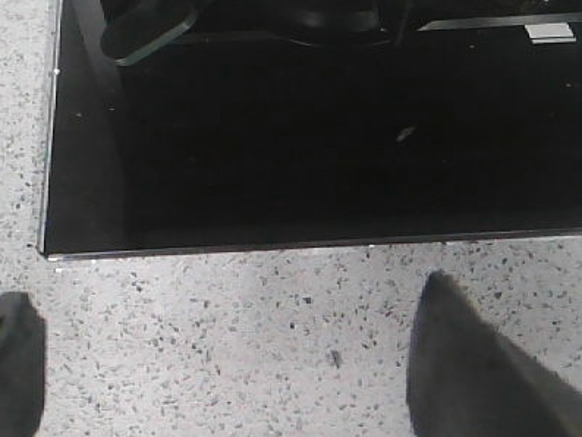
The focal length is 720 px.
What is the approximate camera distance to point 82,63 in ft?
1.018

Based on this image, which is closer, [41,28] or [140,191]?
[140,191]

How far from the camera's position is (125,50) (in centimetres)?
31.4

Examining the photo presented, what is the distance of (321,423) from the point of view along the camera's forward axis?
0.255 metres

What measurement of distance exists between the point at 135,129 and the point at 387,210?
0.109 meters

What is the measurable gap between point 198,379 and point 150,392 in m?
0.018

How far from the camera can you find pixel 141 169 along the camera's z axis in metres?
0.289

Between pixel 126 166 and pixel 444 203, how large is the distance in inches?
5.06

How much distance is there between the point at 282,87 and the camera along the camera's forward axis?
1.011 feet

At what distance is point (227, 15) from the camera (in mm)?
323

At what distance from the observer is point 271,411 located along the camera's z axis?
0.256 m

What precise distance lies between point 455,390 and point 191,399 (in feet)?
0.542

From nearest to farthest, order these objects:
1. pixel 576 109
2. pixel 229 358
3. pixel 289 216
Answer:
pixel 229 358
pixel 289 216
pixel 576 109

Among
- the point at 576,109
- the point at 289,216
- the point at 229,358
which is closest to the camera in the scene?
the point at 229,358

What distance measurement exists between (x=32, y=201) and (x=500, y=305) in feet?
0.611

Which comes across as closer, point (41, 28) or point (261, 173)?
point (261, 173)

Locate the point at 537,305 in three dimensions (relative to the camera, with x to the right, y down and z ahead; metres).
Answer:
(0.091, 0.032, 0.277)

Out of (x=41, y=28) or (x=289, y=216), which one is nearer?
(x=289, y=216)

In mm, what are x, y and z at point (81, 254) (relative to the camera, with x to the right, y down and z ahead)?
(-81, 14, 274)

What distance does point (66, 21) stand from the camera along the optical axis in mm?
320

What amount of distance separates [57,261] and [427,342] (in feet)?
0.630

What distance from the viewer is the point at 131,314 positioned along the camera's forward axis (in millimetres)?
268

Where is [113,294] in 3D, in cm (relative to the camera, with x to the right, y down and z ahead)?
(-6.7, 2.9, 27.1)
